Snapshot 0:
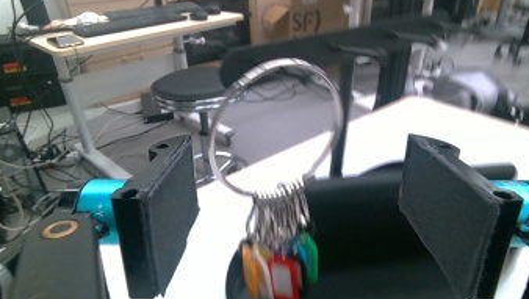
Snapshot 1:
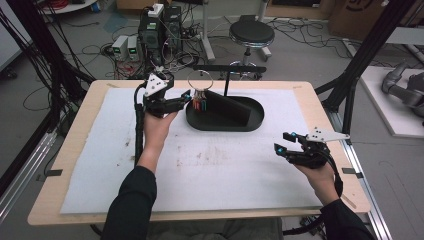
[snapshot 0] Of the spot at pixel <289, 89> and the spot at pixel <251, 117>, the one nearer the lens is the spot at pixel <251, 117>.
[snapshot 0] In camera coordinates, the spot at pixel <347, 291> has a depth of 0.9 ft.
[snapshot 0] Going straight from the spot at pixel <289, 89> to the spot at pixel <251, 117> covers 1.7 ft.
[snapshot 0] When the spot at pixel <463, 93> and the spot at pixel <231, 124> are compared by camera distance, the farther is the spot at pixel <231, 124>.
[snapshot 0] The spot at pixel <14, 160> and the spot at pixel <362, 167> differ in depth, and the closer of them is the spot at pixel <362, 167>.
